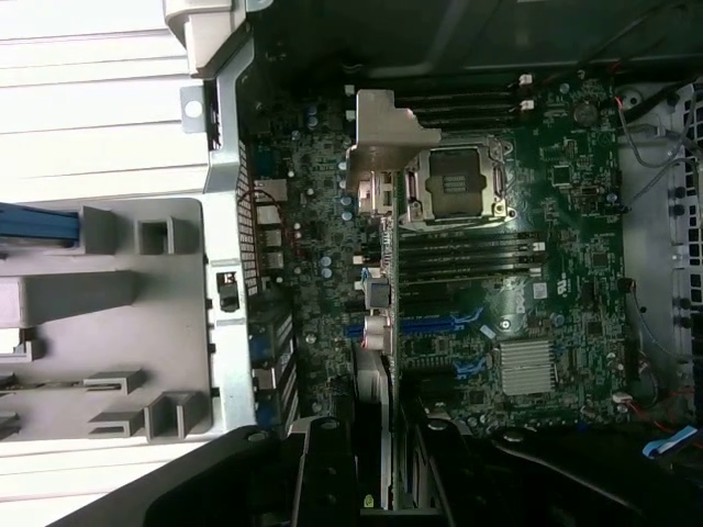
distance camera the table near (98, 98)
14.8 in
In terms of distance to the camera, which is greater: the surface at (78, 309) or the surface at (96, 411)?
The surface at (96, 411)
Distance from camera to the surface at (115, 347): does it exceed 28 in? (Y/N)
N
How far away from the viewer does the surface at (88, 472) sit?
15.1 in
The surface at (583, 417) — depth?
14.5 in
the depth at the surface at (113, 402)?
14.8 in
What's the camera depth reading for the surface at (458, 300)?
14.3 in
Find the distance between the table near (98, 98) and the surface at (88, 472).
13.1 in
